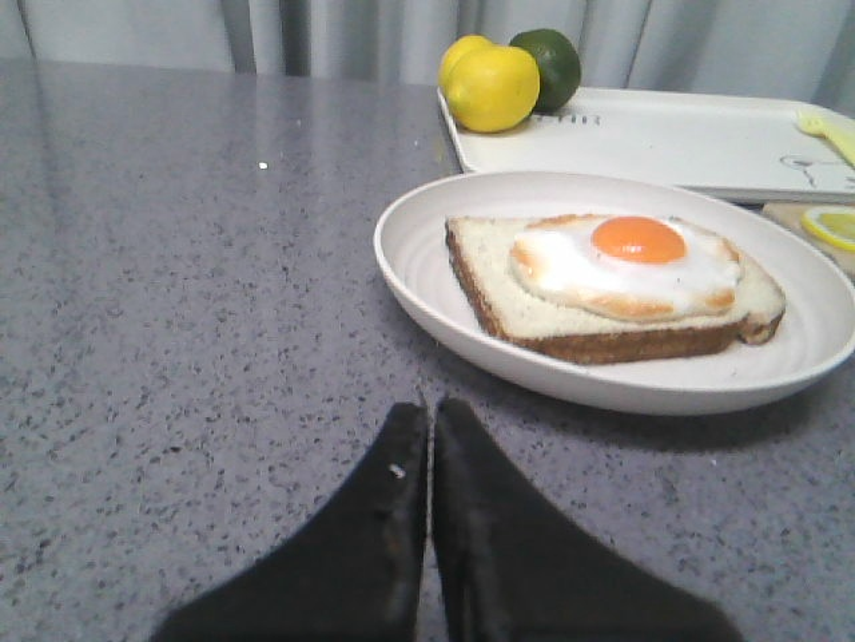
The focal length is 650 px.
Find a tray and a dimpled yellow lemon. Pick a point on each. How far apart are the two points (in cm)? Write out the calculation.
Tray: pixel (728, 147), depth ~ 53.5 cm
Dimpled yellow lemon: pixel (494, 83), depth ~ 48.8 cm
Offset across the image ~ 19.8 cm
Depth offset = 53.5 - 48.8 = 4.7 cm
Total distance = sqrt(offset across the image**2 + depth offset**2) = sqrt(19.8**2 + 4.7**2) = 20.4 cm
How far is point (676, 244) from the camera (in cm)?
29.3
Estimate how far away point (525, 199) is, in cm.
36.8
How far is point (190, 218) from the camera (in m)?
0.351
